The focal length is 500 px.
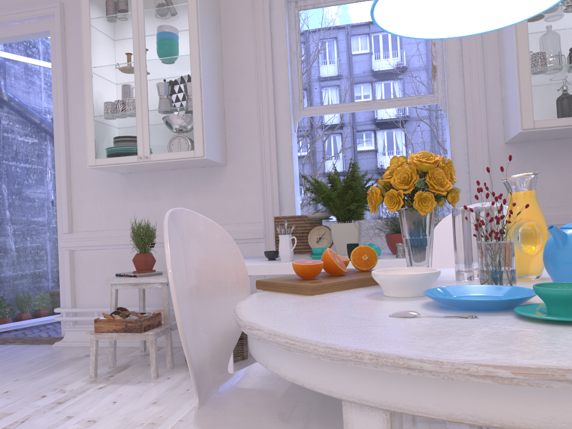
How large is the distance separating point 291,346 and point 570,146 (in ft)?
9.46

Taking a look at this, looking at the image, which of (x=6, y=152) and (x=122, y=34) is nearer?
(x=122, y=34)

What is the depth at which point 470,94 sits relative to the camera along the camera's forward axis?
309 cm

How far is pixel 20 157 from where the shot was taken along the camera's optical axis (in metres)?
4.41

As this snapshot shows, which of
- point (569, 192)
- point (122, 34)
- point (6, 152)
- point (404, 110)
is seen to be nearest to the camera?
point (569, 192)

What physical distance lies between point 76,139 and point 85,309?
126 cm

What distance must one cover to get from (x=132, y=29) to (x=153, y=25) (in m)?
0.15

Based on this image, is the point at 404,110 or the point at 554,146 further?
the point at 404,110

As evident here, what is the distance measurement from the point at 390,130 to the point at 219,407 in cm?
586

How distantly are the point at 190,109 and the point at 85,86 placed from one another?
2.48ft

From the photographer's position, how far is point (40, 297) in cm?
448

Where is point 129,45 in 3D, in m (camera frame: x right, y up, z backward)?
(-1.00, 1.08, -3.16)

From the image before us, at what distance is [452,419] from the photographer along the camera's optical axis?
58 centimetres

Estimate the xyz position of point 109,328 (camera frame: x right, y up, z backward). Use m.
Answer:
(-0.97, -0.63, -2.73)

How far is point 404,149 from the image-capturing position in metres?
6.43

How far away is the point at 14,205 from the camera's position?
434cm

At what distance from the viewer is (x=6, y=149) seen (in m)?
4.32

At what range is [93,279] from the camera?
3640 millimetres

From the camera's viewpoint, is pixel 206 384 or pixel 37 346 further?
pixel 37 346

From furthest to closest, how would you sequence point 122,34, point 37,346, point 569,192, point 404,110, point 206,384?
point 404,110, point 37,346, point 122,34, point 569,192, point 206,384

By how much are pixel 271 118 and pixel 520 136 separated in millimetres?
1552

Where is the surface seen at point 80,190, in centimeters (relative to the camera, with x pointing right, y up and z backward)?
(-152, 18, -367)

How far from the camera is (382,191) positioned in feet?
4.45
